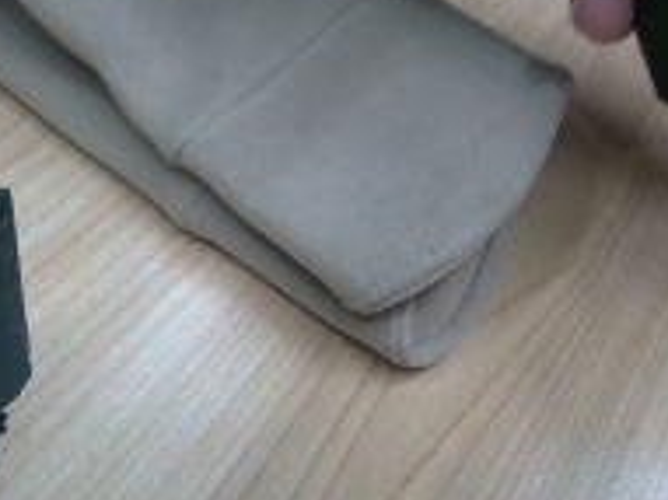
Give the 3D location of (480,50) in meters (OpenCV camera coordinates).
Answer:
(0.032, -0.044, 0.165)

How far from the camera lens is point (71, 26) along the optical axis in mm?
174

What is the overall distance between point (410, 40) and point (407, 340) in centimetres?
6.6

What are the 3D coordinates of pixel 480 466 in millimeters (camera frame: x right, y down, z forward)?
(26, 38, 137)

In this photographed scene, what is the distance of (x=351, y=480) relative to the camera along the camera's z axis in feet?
0.437

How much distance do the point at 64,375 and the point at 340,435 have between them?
0.052 meters

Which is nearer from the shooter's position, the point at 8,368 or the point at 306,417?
the point at 8,368

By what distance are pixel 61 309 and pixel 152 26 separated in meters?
0.068

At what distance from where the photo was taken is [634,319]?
163 millimetres

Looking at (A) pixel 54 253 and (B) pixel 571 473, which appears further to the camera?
(A) pixel 54 253

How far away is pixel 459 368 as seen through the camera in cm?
15.1

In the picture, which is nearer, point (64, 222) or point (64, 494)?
point (64, 494)

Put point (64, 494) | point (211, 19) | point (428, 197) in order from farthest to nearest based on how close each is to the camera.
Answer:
point (211, 19) > point (428, 197) > point (64, 494)

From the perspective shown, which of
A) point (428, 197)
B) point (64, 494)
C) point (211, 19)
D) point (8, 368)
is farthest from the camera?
point (211, 19)

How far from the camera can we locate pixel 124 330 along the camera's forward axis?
14.9 cm

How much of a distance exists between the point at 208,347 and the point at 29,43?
0.103 metres

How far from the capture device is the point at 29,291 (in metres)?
0.153

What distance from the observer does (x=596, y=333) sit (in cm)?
15.9

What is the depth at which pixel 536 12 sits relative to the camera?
24.5 centimetres

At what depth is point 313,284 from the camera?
6.17 inches

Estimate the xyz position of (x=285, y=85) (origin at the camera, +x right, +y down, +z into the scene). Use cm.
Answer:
(-1.1, -3.6, 16.3)
